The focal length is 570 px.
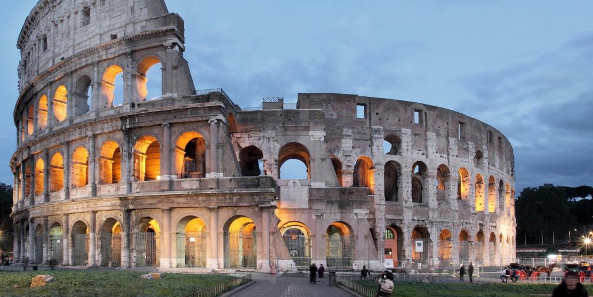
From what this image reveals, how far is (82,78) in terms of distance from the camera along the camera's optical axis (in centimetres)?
3387

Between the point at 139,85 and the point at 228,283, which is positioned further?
the point at 139,85

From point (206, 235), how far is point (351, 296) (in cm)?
1193

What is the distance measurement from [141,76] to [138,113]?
2.97 meters

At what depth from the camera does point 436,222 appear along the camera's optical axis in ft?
126

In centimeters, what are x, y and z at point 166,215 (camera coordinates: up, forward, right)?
(-342, 2907, -662)

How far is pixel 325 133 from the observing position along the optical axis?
34228 mm

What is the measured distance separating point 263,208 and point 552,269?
20.2 m

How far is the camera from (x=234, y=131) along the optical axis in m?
34.4

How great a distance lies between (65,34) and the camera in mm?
35187

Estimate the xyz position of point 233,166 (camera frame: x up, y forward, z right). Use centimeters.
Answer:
(-90, 2915, -322)

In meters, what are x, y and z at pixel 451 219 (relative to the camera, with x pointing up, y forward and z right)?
(-4.80, 39.41, 10.49)

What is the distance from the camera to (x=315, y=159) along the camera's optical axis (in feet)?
109

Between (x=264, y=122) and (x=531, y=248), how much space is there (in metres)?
58.7

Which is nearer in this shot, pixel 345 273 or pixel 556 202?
pixel 345 273

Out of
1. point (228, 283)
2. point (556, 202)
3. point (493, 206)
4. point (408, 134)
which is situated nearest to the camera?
point (228, 283)

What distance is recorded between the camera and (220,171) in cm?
2917

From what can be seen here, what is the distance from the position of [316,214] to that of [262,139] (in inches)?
214

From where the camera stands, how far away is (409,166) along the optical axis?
37767mm

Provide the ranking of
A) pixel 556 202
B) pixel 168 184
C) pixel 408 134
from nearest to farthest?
pixel 168 184 → pixel 408 134 → pixel 556 202

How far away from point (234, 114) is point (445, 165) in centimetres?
1549

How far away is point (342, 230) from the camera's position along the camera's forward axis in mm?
36127

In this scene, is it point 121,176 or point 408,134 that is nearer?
point 121,176
